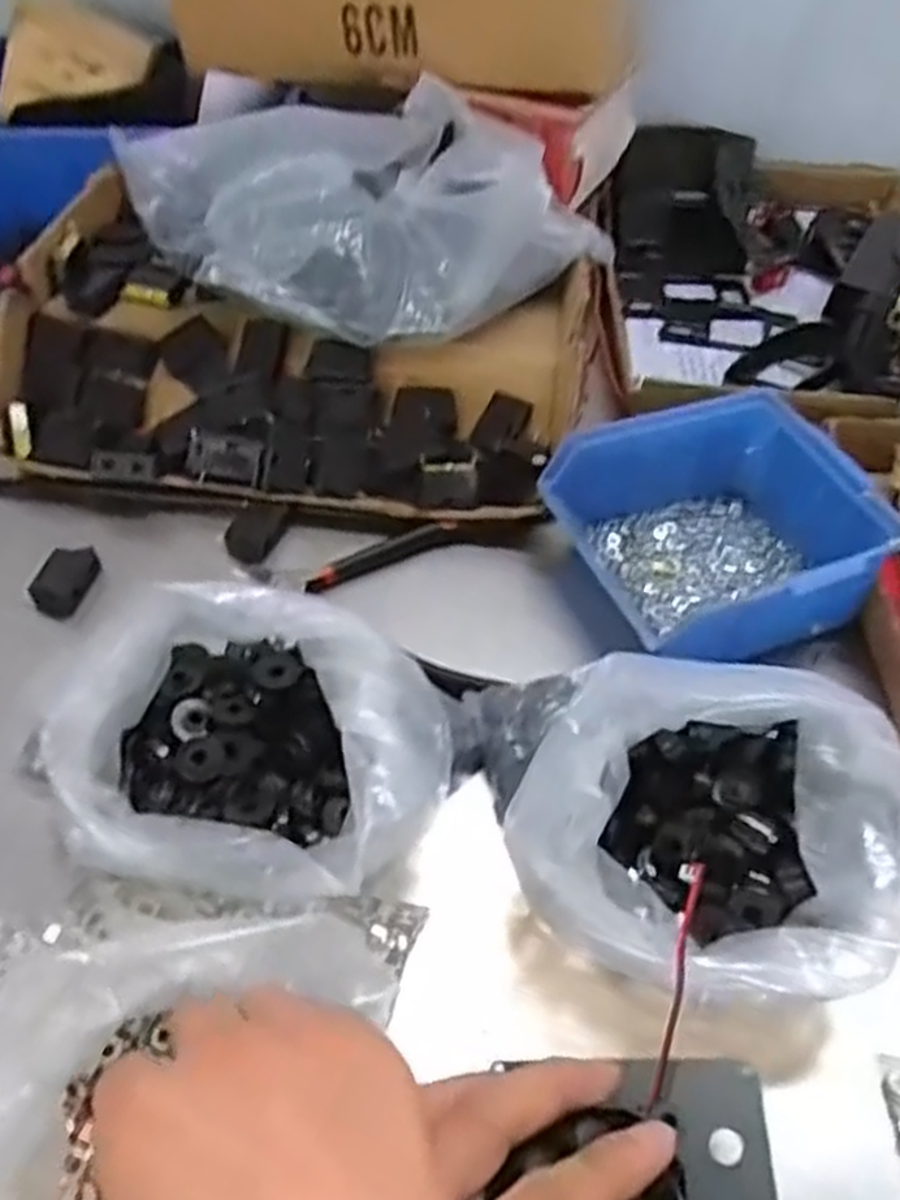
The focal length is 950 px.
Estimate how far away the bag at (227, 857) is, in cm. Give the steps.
Opposite edges: (37, 740), (452, 743)
Actual size ≈ 15.9 cm
Apparent size = √((452 - 37)² + (743 - 740)²) = 415 px
Depth = focal length × actual size / apparent size = 950 × 15.9 / 415 = 36.4 cm
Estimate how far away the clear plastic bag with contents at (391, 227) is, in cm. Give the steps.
Opposite edges: (113, 136), (610, 261)
Actual size ≈ 27.9 cm
Apparent size = √((610 - 113)² + (261 - 136)²) = 512 px
Depth = focal length × actual size / apparent size = 950 × 27.9 / 512 = 51.8 cm
